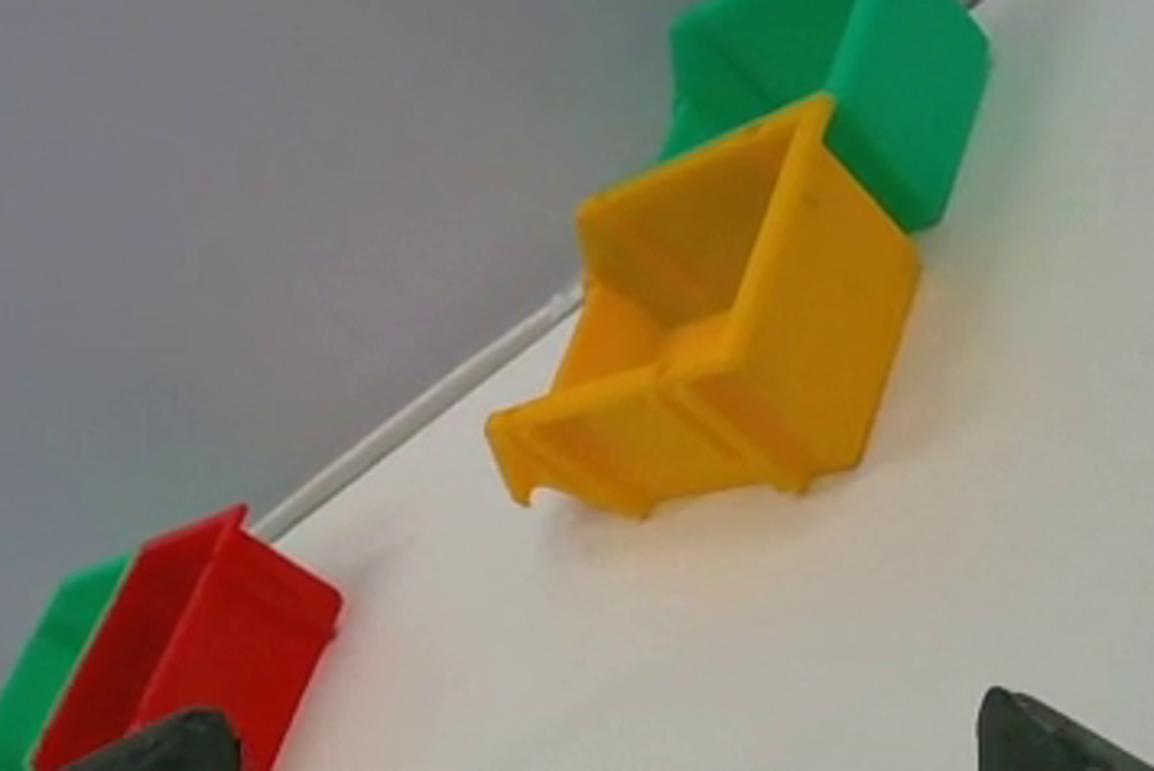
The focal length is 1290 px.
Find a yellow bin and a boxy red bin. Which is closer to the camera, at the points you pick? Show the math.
Yellow bin: at (775, 222), depth ≈ 43.7 cm
Boxy red bin: at (219, 622), depth ≈ 63.9 cm
Depths: 43.7 < 63.9
Closer to the camera: yellow bin
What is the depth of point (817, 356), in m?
0.448
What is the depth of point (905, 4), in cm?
49.7
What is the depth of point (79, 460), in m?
0.831
